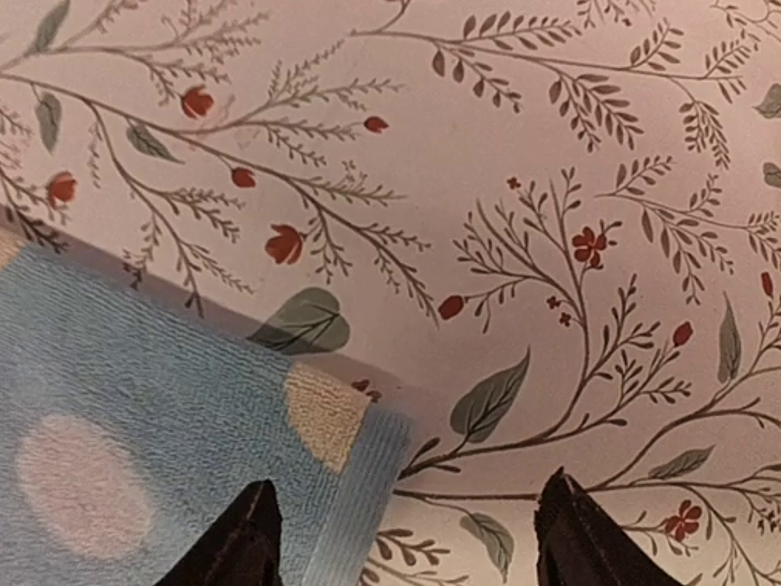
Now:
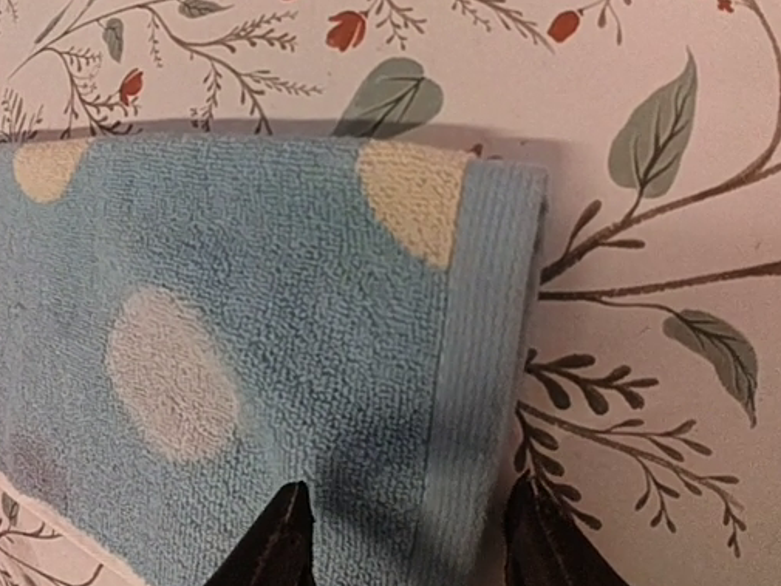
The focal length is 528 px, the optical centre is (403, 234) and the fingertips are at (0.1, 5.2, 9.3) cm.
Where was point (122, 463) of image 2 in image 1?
[16, 542]
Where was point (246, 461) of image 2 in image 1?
[150, 565]
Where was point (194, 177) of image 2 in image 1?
[135, 338]
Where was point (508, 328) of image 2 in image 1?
[375, 519]
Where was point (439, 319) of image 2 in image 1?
[327, 503]
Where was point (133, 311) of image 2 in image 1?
[54, 428]
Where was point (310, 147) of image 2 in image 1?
[249, 356]
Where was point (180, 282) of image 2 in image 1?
[114, 425]
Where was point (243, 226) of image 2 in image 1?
[176, 393]
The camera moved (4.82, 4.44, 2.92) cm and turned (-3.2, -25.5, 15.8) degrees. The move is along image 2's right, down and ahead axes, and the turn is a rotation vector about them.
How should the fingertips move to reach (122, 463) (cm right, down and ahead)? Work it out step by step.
In image 1: (16, 542)
Lens distortion: too large to triangulate
Depth by eye ≈ 12.2 cm
Right of the camera ≈ -7.7 cm
Down from the camera ≈ 6.3 cm
Offset = (right, down, depth) - fingertips = (-7.7, 6.3, 12.2) - (0.1, 5.2, 9.3) = (-7.8, 1.1, 2.9) cm
Between the fingers? no
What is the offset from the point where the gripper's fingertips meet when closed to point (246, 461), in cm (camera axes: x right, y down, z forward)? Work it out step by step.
In image 1: (150, 565)
Lens distortion: too large to triangulate
Depth by eye ≈ 10.6 cm
Right of the camera ≈ -3.5 cm
Down from the camera ≈ 5.0 cm
Offset = (right, down, depth) - fingertips = (-3.5, 5.0, 10.6) - (0.1, 5.2, 9.3) = (-3.6, -0.2, 1.3) cm
Between the fingers? maybe
